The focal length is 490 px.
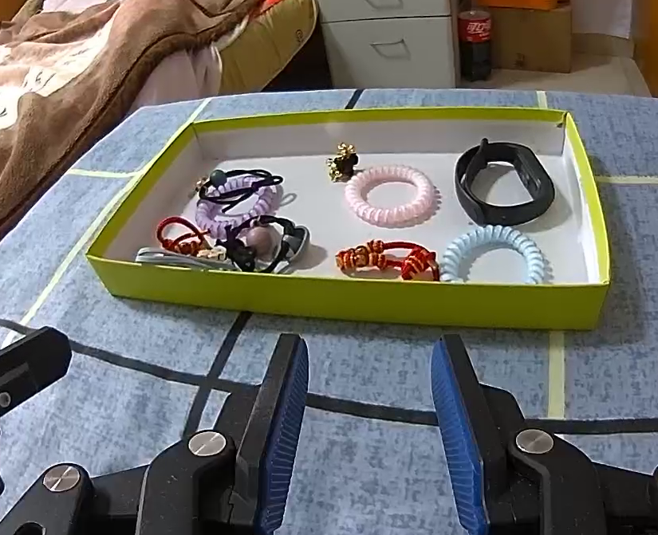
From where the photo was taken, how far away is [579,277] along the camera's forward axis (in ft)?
0.721

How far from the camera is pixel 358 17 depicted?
4.088ft

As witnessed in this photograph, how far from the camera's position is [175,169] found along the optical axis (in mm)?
340

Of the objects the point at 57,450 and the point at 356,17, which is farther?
the point at 356,17

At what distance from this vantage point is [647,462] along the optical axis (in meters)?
0.150

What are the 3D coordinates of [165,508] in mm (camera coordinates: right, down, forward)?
(-26, 38, 67)

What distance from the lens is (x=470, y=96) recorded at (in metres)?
0.363

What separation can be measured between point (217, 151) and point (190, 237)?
10.9cm

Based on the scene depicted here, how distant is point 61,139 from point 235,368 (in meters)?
0.617

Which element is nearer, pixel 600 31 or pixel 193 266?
pixel 193 266

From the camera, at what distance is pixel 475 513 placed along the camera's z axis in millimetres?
71

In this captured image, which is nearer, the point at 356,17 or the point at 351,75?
the point at 356,17

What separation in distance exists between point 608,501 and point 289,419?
0.064 m

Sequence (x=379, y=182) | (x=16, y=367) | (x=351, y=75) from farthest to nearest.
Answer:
1. (x=351, y=75)
2. (x=379, y=182)
3. (x=16, y=367)

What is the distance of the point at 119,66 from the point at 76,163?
41.0 centimetres

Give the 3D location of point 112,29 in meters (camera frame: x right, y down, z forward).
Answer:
(-0.473, -0.491, 0.884)

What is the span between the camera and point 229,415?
0.095m

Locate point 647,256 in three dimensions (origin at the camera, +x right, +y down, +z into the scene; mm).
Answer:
(167, -3, 220)

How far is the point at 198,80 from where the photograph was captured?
89.2 cm

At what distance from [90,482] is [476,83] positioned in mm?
1550

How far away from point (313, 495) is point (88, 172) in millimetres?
352

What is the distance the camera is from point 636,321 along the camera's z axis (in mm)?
196

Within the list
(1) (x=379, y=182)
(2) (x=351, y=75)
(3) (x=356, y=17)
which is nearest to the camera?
(1) (x=379, y=182)
